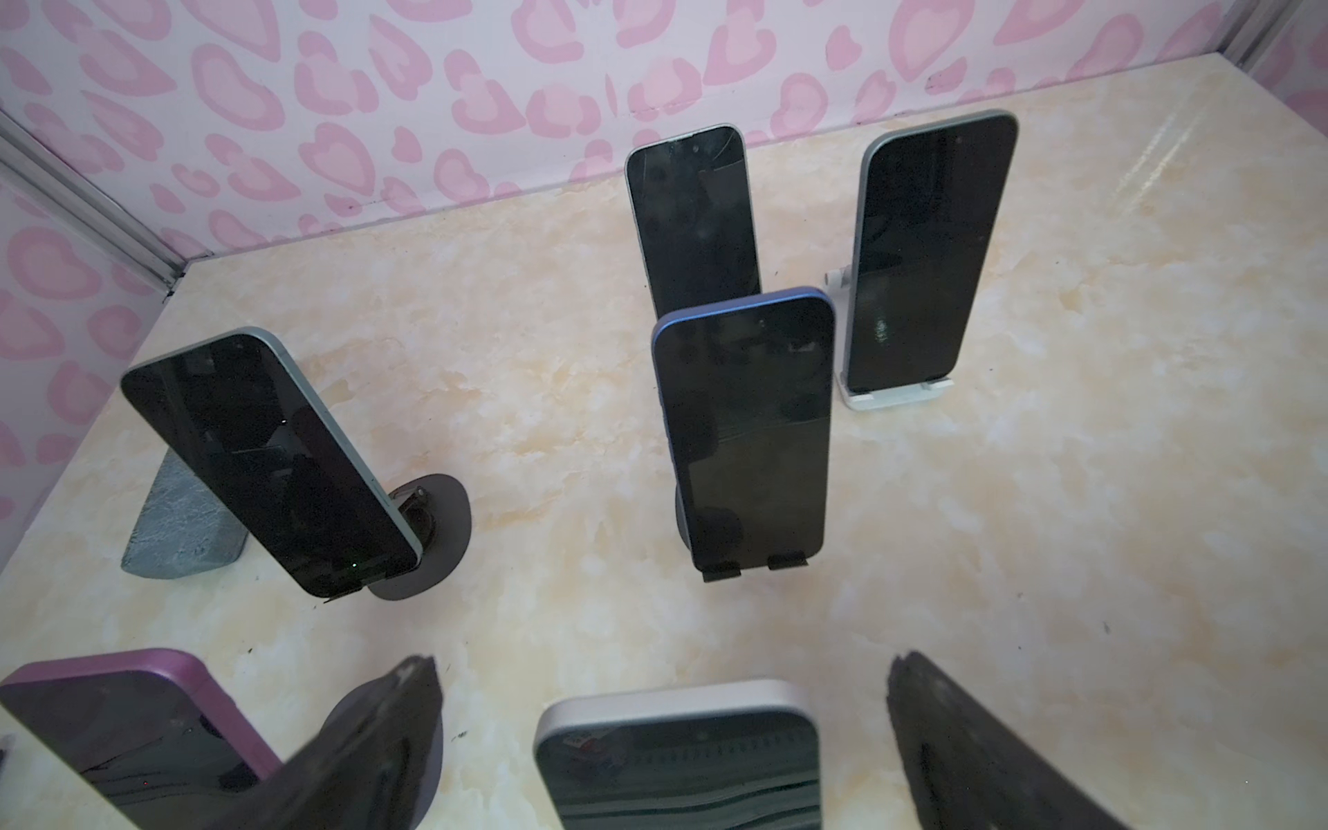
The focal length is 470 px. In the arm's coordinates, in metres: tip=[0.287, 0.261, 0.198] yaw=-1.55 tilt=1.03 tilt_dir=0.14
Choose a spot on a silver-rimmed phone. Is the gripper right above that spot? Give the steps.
Silver-rimmed phone: at (676, 762)
Going straight down, the gripper lands at: (677, 690)
Error right in the image ~ -0.002 m
Error up in the image ~ -0.014 m
Image right, in the arm's axes = (cos(yaw), sin(yaw)) = (cos(-1.55), sin(-1.55)) = (0.021, -1.000)
Image up, in the arm's axes = (-sin(yaw), cos(yaw)) = (1.000, 0.021)
Move = error right * image right + error up * image up = -0.002 * (0.021, -1.000) + (-0.014) * (1.000, 0.021) = (-0.014, 0.002) m
Goal = tip + move = (0.287, 0.261) + (-0.014, 0.002) = (0.273, 0.263) m
Length of the move = sqrt((-0.014)**2 + 0.002**2) = 0.014 m
Lined up (within 0.02 m)? 0.014 < 0.02, so yes
